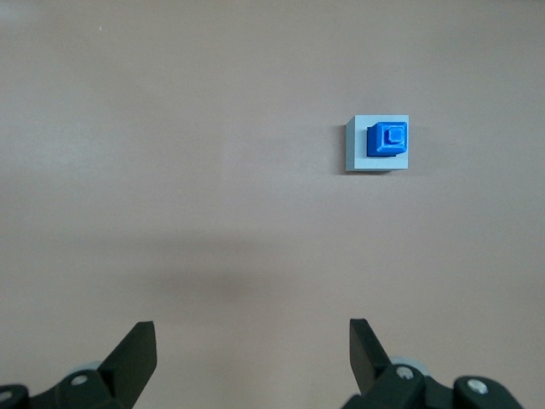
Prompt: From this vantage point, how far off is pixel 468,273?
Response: 639 millimetres

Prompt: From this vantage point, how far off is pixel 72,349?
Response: 658 millimetres

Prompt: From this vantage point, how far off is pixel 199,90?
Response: 630 millimetres

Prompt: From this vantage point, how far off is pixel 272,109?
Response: 630 millimetres

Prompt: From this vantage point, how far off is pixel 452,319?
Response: 644 millimetres

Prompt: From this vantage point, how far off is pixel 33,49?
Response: 630 millimetres

